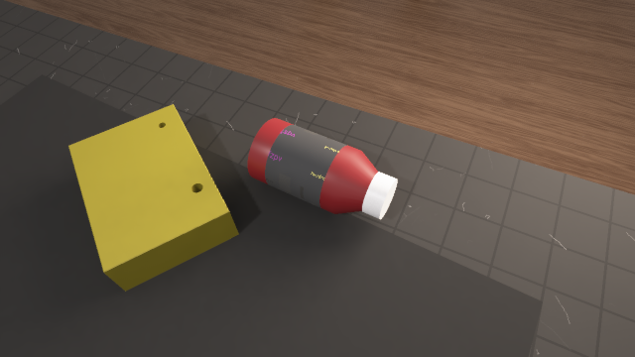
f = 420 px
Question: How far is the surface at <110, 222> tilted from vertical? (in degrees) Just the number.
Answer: 90

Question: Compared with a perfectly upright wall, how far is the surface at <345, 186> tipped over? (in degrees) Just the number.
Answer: 41

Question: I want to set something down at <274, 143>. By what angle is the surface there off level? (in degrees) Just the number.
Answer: 19

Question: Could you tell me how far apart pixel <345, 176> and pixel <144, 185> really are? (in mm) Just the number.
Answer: 141

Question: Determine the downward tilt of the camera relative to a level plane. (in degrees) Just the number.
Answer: 54

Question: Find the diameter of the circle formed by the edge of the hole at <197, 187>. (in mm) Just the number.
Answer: 8

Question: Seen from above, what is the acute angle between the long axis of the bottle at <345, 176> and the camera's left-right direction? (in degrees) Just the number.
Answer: 29

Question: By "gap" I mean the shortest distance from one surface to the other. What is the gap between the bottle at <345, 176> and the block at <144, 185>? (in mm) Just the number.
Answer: 25

